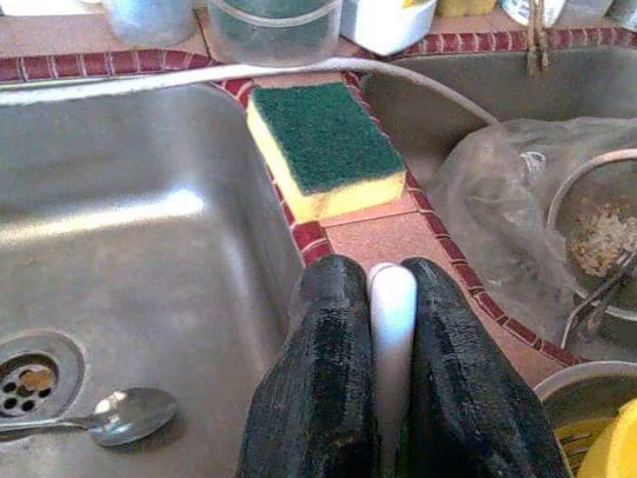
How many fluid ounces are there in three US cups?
There are 24 US fluid ounces in three US cups.

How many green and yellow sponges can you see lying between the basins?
One sponge

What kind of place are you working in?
I am working at a kitchen sink with metal basins and a tiled surround.

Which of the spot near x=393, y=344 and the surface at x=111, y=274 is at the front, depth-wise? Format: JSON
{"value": "spot near x=393, y=344"}

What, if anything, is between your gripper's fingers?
A slim, white, rod-like object with a rounded end is between my fingers.

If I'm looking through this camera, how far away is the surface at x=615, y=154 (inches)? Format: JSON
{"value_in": 17.8}

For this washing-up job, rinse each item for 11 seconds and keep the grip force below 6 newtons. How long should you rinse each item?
11 seconds

